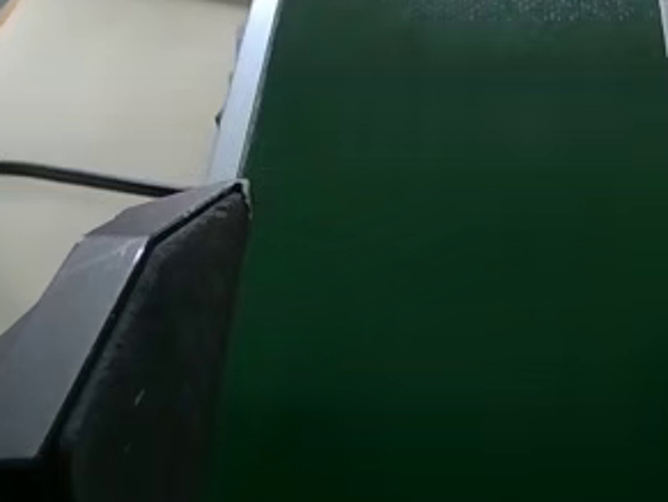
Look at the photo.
From the lens, the spot at pixel <646, 377> is about 13.1 centimeters away.
The estimated distance from the spot at pixel <648, 60> to the spot at pixel <157, 175> is 13.7 centimeters.
Relative to the camera, the spot at pixel <53, 58> sits at a depth of 28.1 centimeters.
The camera sees the spot at pixel <104, 356> at a depth of 7.0 centimeters.
From the viewpoint of this photo, the spot at pixel <191, 377> is 8.6 centimeters away.
